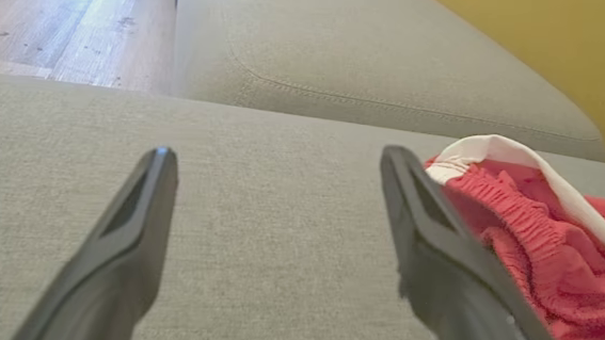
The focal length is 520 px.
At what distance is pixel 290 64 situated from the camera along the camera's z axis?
58.9 centimetres

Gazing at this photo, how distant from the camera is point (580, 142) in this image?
27.80 inches

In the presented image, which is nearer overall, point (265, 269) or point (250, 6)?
point (265, 269)

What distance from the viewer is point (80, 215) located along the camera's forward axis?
23.4 cm

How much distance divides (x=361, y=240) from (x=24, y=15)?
1.34 meters

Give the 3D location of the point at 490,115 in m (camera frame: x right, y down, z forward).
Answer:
(0.231, -0.068, 0.650)

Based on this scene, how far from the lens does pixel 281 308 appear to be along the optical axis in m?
0.22

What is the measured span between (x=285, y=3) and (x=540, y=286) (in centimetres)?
57.4

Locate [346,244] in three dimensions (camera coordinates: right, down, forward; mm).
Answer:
(22, 37, 271)

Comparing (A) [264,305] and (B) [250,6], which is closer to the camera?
(A) [264,305]

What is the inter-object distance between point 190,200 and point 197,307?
69mm

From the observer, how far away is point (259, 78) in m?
0.57

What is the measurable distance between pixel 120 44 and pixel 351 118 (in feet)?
3.08

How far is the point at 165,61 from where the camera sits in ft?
4.26

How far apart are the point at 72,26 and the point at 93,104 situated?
3.769ft

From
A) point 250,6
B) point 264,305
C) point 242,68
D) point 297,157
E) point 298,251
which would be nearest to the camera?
point 264,305

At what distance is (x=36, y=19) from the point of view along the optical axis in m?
1.30

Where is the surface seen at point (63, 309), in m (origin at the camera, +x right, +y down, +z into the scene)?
(-0.032, 0.019, 0.070)

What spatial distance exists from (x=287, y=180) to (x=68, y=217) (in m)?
0.12

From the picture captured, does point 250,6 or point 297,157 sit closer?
point 297,157

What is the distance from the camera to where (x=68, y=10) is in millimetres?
1420

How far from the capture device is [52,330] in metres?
0.07

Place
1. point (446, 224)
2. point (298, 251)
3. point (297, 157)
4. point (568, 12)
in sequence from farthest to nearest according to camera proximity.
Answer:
point (568, 12)
point (297, 157)
point (298, 251)
point (446, 224)
